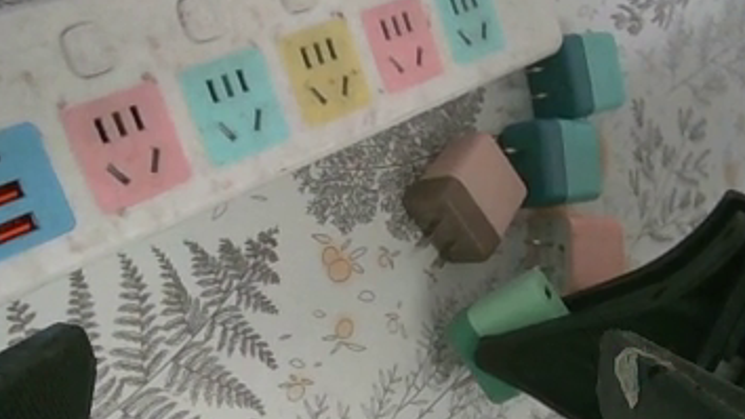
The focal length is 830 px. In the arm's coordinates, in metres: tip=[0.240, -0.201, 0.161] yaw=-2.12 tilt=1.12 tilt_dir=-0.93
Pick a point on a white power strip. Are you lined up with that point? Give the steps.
White power strip: at (13, 144)
Spot straight below the gripper: (64, 341)
Offset right in the image ≈ -0.028 m
Offset up in the image ≈ 0.057 m
Image right, in the arm's axes = (cos(yaw), sin(yaw)) = (cos(-2.12), sin(-2.12)) = (-0.522, -0.853)
Image up, in the arm's axes = (-sin(yaw), cos(yaw)) = (0.853, -0.522)
Move = offset right × image right + offset up × image up = -0.028 × (-0.522, -0.853) + 0.057 × (0.853, -0.522) = (0.063, -0.006) m
Target = tip + move = (0.240, -0.201) + (0.063, -0.006) = (0.303, -0.207) m
Length of the move = √(0.063² + (-0.006)²) = 0.063 m
Lined up (within 0.02 m)? 0.063 ≥ 0.02, so no
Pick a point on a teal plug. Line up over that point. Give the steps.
Teal plug: at (556, 154)
Spot straight below the gripper: (64, 341)
Offset right in the image ≈ 0.220 m
Offset up in the image ≈ 0.088 m
Image right, in the arm's axes = (cos(yaw), sin(yaw)) = (cos(-2.12), sin(-2.12)) = (-0.522, -0.853)
Image up, in the arm's axes = (-sin(yaw), cos(yaw)) = (0.853, -0.522)
Move = offset right × image right + offset up × image up = 0.220 × (-0.522, -0.853) + 0.088 × (0.853, -0.522) = (-0.040, -0.234) m
Target = tip + move = (0.240, -0.201) + (-0.040, -0.234) = (0.200, -0.435) m
Length of the move = √((-0.040)² + (-0.234)²) = 0.237 m
Lined up before moving (within 0.02 m)? 0.237 ≥ 0.02, so no
